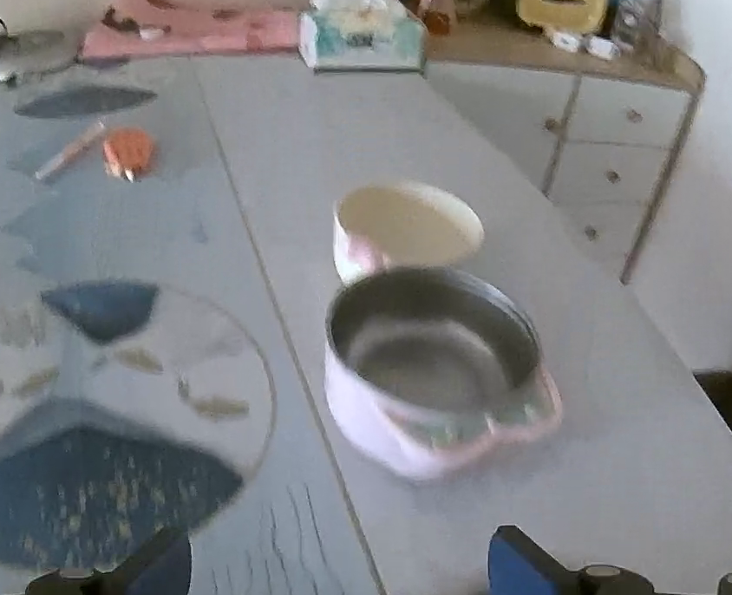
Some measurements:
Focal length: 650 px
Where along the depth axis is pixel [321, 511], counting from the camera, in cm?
35.0

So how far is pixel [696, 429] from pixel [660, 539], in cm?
11.4

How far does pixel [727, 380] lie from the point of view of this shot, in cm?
98.8

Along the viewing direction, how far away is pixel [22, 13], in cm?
98.4

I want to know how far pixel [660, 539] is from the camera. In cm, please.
35.6

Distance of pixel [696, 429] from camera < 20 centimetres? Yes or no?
No

